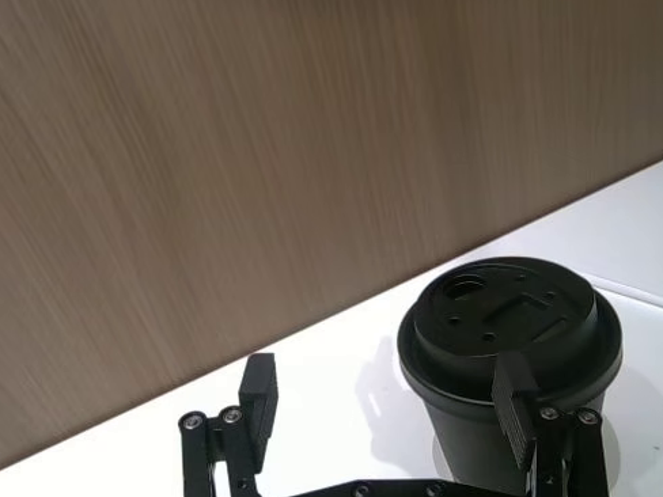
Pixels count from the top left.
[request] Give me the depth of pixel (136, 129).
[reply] around 12.7 in
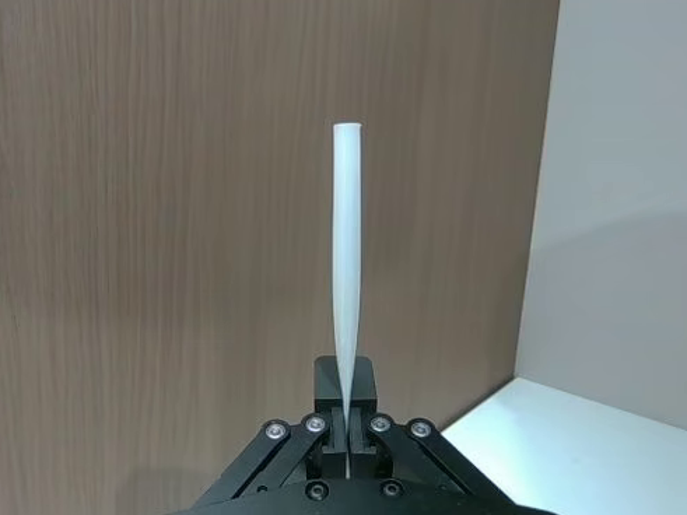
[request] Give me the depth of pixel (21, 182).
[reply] around 9.3 in
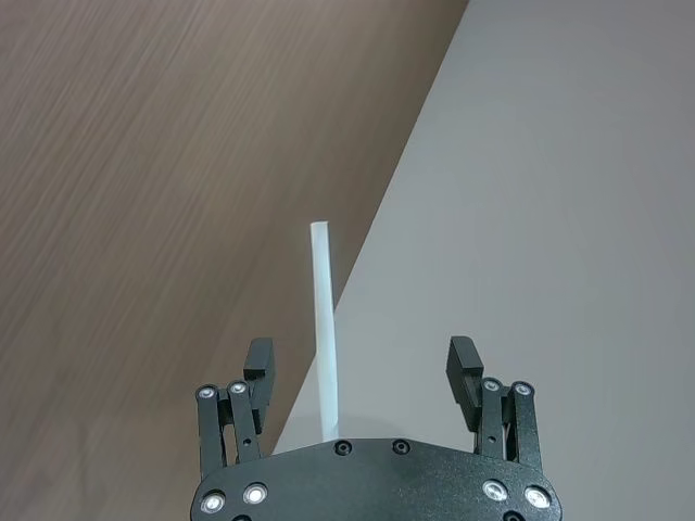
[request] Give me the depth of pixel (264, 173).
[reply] around 20.8 in
